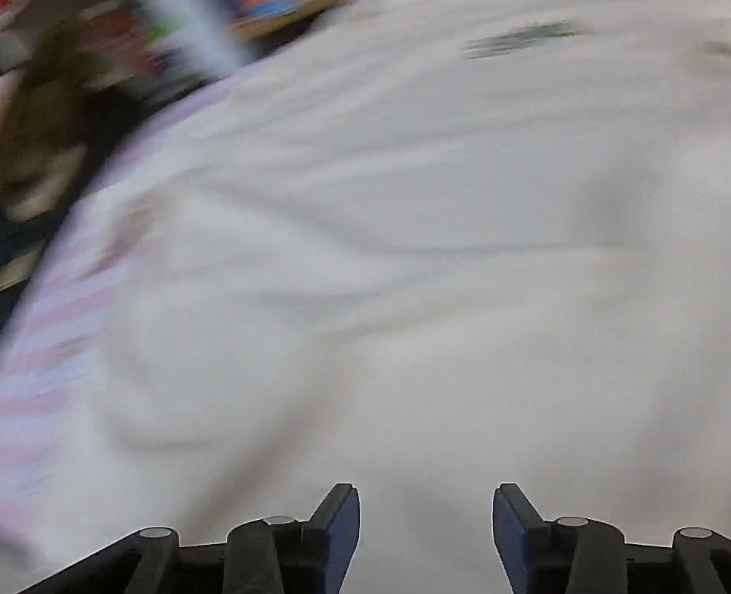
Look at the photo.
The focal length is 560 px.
pixel (199, 396) camera range: 29.8 cm.
pixel (721, 150) depth: 21.6 cm.
closer: pixel (398, 431) or pixel (189, 352): Pixel (398, 431).
camera depth of pixel (218, 272): 36.6 cm.
pixel (242, 398) distance from lens: 27.7 cm.
pixel (32, 140) distance to camera: 65.4 cm.
